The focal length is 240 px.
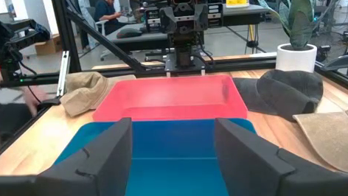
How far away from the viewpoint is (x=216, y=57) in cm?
85.1

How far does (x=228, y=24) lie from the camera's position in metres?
1.053

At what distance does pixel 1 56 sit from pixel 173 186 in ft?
2.367

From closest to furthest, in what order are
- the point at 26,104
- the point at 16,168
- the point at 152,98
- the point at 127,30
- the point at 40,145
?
the point at 16,168
the point at 40,145
the point at 152,98
the point at 26,104
the point at 127,30

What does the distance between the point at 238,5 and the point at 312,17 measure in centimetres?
55.8

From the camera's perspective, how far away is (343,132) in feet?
1.184

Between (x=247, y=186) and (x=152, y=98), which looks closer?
(x=247, y=186)

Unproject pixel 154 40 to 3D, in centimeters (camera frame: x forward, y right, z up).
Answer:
(103.9, -8.8, 25.6)

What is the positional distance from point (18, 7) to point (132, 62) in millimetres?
4677

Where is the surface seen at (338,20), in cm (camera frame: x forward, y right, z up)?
(386.8, 255.0, 121.9)

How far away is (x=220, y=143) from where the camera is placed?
0.099 meters

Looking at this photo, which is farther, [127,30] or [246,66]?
[127,30]

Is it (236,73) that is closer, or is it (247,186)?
(247,186)

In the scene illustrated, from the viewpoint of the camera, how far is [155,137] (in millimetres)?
378

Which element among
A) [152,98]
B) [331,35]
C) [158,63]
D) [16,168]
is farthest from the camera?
[331,35]

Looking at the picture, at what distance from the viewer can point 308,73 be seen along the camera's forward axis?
57.0 centimetres

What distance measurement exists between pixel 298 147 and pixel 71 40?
0.663 meters

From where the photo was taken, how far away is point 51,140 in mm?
463

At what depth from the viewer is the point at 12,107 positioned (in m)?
0.706

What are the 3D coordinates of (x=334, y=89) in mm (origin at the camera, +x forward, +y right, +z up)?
(584, 373, 21)

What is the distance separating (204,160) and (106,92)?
0.326 m

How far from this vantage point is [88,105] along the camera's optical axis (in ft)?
1.840

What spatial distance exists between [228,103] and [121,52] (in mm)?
394
